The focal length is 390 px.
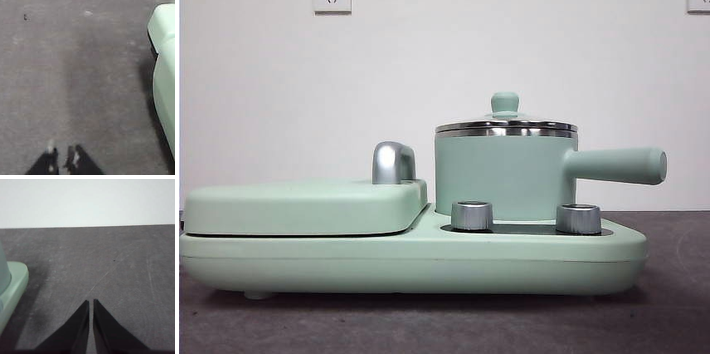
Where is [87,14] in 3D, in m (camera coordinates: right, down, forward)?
(0.000, -0.088, 0.465)

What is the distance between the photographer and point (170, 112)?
0.855ft

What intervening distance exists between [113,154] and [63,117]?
0.172 ft

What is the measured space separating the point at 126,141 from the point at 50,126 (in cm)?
6.0

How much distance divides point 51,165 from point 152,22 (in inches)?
8.68

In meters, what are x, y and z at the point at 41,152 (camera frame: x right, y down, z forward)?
(-0.033, 0.047, 0.284)

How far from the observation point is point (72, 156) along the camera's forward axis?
27.7 cm

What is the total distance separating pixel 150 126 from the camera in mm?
311

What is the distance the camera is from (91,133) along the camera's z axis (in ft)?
0.99

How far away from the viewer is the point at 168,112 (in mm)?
266

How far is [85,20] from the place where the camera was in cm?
45.0

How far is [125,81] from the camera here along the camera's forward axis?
35.7cm

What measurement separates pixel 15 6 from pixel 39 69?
0.14m

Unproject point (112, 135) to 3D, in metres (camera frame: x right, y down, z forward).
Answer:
(0.019, 0.037, 0.300)

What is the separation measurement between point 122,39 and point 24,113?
0.15 m

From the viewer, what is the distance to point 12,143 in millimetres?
288

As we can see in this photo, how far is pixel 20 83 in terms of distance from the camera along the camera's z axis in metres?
0.35
